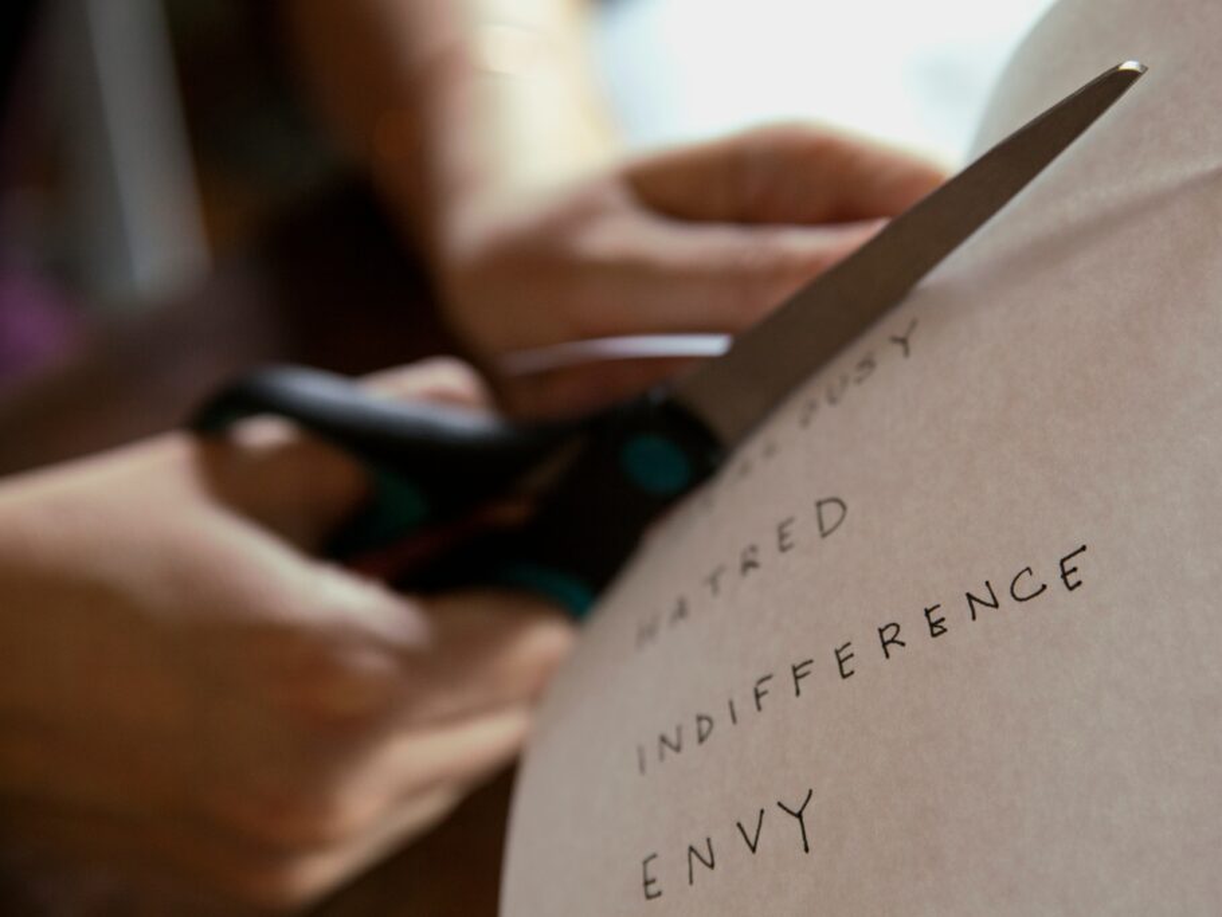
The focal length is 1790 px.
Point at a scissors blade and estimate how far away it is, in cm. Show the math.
Pixel: (882, 271)
Edge pixels: (697, 415), (1139, 65)
Apparent size = sqrt((1139 - 697)^2 + (415 - 65)^2) = 564 px
True size: about 8.8 cm
Distance = focal length * true size / apparent size = 1790 * 8.8 / 564 = 27.9 cm
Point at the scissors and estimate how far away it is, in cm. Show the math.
Pixel: (645, 426)
Edge pixels: (336, 543), (1140, 75)
Apparent size = sqrt((1140 - 336)^2 + (543 - 75)^2) = 930 px
True size: about 17.3 cm
Distance = focal length * true size / apparent size = 1790 * 17.3 / 930 = 33.3 cm
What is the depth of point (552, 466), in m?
0.351
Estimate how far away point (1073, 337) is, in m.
0.251
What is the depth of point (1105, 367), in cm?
24.6
